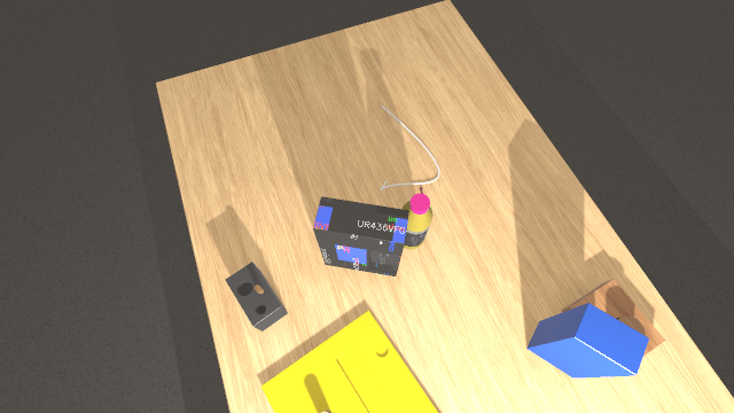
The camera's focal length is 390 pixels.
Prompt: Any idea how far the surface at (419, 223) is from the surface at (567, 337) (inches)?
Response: 10.0 inches

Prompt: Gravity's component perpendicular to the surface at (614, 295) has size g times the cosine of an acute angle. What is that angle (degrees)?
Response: 0°

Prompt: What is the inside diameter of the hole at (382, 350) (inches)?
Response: 0.8 inches

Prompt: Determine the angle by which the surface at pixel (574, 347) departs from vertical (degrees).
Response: 0°

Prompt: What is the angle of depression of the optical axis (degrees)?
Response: 65°

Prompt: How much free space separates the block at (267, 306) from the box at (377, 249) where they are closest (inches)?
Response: 3.9 inches

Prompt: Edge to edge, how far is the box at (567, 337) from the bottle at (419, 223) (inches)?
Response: 9.2 inches

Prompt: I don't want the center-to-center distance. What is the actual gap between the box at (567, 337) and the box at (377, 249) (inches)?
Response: 9.6 inches

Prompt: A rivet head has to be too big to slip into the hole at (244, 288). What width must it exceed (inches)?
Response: 1.0 inches

